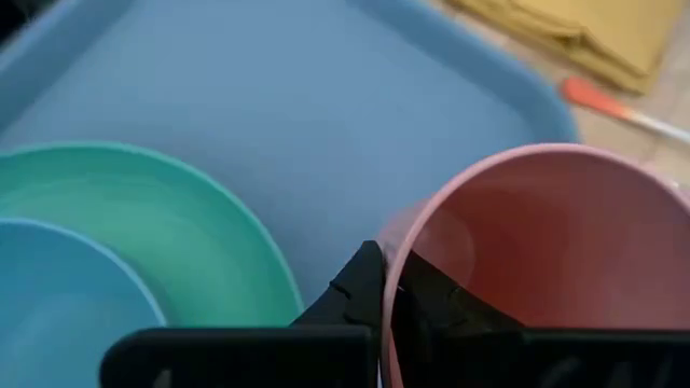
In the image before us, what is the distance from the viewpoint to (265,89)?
0.804 feet

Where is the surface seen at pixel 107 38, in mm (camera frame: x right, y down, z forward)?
(-166, -109, 240)

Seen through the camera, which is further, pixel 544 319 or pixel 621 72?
pixel 621 72

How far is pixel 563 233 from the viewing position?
116 millimetres

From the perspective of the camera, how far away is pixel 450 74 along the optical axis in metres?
0.264

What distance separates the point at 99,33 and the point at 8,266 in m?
0.160

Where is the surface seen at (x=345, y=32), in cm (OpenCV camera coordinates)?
(-0.1, -12.3, 26.1)

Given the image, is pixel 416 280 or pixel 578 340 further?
pixel 416 280

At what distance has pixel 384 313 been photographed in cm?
6.8

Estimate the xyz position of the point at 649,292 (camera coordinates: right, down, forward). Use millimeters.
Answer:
(88, 28, 100)

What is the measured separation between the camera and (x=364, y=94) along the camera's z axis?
25.3 cm

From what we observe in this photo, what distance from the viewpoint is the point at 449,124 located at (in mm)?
256

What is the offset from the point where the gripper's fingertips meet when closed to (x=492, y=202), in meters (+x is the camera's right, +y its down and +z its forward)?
(0.042, -0.016, 0.016)

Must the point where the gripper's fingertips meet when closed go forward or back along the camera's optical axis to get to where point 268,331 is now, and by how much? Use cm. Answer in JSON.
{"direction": "back", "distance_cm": 7.4}

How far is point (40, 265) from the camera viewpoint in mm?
182

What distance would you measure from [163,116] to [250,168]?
0.069 m

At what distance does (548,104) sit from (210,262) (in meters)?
0.255

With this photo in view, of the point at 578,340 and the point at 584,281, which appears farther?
the point at 584,281

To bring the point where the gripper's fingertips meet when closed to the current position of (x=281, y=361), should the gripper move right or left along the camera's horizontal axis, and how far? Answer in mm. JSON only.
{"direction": "left", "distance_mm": 17}

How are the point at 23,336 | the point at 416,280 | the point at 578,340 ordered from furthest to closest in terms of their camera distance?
the point at 23,336 → the point at 416,280 → the point at 578,340

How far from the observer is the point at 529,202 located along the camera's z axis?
0.116m

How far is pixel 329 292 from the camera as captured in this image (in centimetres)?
7.2

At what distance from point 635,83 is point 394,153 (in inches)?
8.20

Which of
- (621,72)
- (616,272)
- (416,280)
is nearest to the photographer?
(416,280)

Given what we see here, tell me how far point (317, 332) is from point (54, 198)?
9.35 inches

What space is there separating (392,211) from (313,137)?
0.246 ft

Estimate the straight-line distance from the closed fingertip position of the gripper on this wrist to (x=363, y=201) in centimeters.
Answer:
12.8
